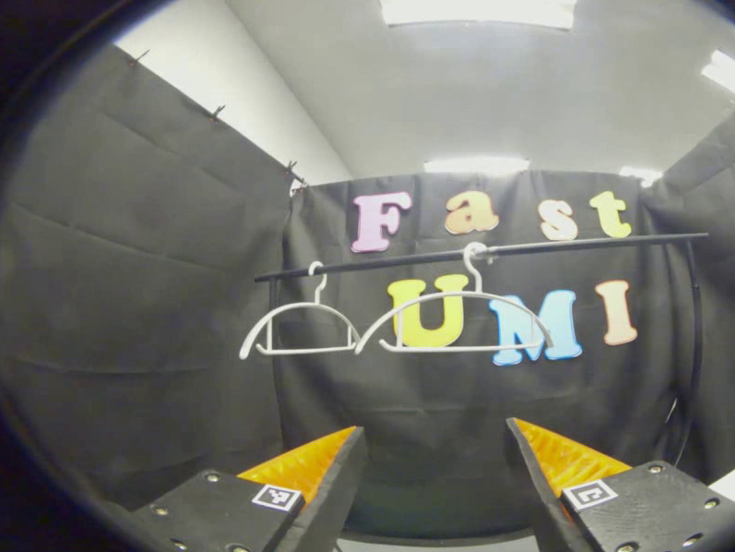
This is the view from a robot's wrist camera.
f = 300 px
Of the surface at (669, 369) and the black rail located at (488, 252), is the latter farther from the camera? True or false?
false
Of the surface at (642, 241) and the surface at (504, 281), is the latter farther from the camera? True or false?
true
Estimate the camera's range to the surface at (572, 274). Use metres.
Approximately 0.935 meters.
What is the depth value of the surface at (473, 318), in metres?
Depth: 1.028 meters.
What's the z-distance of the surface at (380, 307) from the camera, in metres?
Close to 1.158 meters.
